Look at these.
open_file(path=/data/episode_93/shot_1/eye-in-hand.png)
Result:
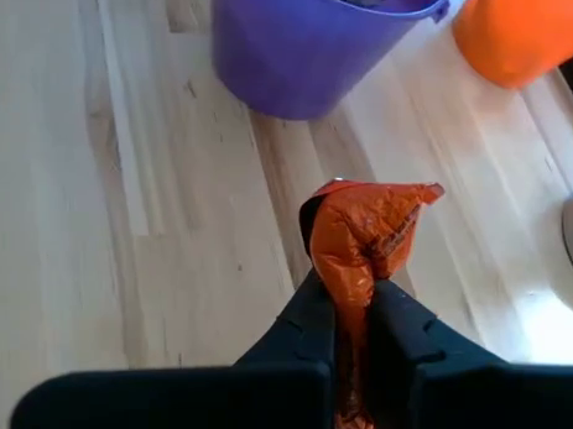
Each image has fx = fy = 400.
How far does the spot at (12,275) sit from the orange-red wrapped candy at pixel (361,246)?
0.201 m

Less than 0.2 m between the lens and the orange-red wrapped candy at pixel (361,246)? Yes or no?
yes

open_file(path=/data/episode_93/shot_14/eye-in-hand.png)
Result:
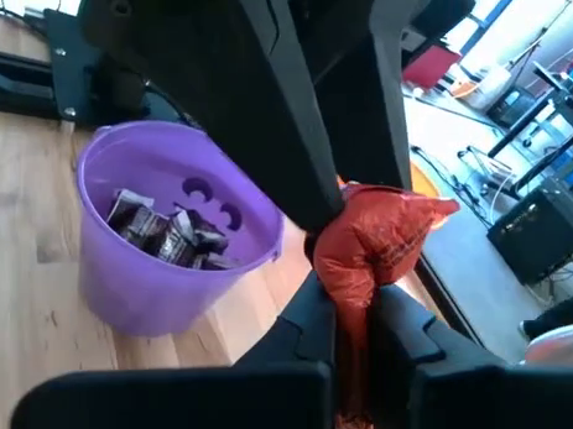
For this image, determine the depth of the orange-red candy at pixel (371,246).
0.080 m

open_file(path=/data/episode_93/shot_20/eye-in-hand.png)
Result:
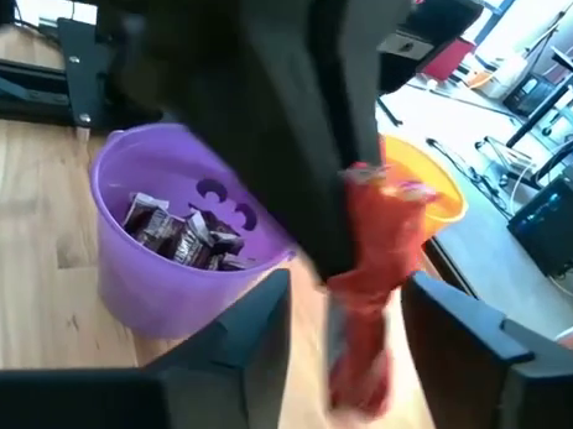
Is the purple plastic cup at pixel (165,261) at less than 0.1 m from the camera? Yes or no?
no

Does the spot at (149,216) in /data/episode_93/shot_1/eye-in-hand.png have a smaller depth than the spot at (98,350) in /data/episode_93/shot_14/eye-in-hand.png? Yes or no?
yes

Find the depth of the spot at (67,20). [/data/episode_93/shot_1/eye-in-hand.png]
0.277 m

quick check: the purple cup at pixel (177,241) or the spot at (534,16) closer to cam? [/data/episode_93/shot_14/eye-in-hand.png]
the purple cup at pixel (177,241)

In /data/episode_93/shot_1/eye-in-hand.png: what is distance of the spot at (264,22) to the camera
0.223 m

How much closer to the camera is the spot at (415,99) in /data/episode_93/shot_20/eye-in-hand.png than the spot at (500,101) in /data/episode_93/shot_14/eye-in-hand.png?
1.026 m

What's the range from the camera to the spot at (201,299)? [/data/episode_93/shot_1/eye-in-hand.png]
0.233 m

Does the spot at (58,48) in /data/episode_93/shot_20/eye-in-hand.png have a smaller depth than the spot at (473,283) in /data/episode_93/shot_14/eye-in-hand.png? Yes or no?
yes

